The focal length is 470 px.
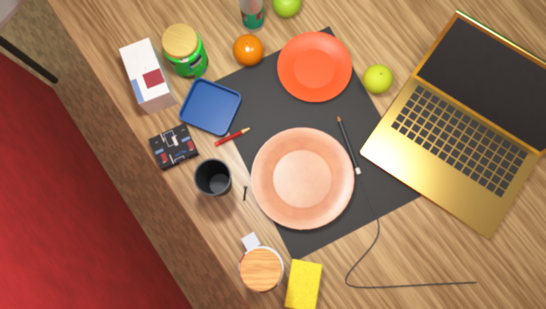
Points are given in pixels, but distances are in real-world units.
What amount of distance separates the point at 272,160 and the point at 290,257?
0.663 feet

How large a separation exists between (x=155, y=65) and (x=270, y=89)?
0.805 feet

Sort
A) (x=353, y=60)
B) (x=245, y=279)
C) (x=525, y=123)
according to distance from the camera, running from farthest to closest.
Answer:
(x=353, y=60) > (x=525, y=123) > (x=245, y=279)

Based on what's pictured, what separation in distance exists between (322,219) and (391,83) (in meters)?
0.315

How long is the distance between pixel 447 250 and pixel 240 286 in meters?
0.424

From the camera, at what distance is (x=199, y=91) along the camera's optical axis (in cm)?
102.0

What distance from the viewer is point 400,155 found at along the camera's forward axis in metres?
0.974

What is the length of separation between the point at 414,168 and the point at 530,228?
10.25 inches

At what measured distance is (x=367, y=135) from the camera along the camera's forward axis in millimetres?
996

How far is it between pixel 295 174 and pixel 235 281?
24.9 cm

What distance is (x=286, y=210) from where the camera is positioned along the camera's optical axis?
0.960 meters

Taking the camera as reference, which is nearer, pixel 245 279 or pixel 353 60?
pixel 245 279

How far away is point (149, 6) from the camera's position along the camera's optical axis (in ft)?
3.496

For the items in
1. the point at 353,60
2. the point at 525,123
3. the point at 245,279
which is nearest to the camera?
the point at 245,279

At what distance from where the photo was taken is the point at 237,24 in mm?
1052

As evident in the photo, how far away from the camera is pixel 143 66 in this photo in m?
0.952

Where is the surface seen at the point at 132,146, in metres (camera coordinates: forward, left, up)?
(1.859, 0.557, 0.032)

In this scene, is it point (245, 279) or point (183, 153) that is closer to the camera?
point (245, 279)

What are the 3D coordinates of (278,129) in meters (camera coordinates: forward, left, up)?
(1.003, -0.012, 0.054)

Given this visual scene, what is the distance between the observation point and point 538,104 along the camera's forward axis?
882mm

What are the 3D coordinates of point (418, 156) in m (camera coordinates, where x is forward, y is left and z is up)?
(0.973, -0.301, -0.003)

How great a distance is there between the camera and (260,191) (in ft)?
3.155
